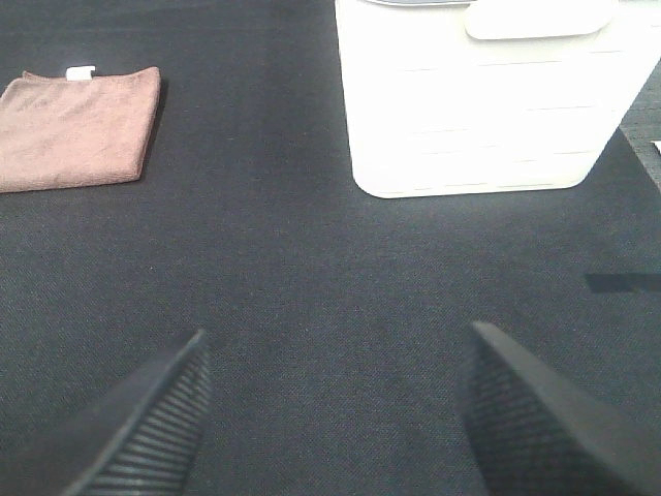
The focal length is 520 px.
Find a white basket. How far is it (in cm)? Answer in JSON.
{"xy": [455, 113], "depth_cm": 37.9}
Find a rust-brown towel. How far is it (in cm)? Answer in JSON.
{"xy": [69, 133], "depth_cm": 53.2}
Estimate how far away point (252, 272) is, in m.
0.427
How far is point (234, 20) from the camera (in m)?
0.674
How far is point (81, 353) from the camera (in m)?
0.386
